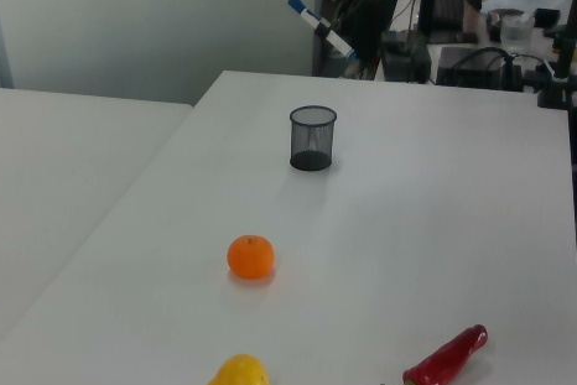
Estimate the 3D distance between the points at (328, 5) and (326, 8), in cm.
1.0
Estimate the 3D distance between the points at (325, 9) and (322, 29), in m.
0.056
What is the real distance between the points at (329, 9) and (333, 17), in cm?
1.5
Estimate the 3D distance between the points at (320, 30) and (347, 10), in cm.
6.0
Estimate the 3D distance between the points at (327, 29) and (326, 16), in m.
0.031
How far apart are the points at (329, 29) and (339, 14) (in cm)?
3.5
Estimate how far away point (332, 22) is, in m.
1.178
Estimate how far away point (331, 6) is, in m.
1.141
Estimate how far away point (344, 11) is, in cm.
117.4
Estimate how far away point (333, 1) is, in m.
1.132
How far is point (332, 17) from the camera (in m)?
1.161
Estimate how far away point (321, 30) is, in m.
1.216
